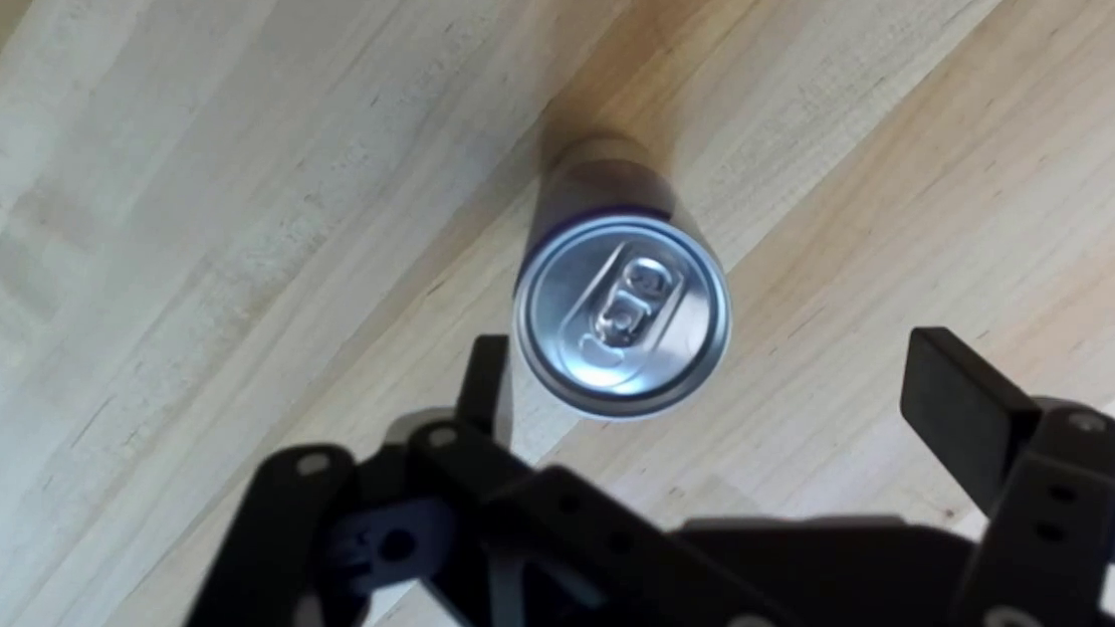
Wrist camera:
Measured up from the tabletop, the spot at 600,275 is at 13.2 cm.
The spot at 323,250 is 0.0 cm above the tabletop.
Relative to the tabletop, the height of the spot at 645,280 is 13.2 cm.
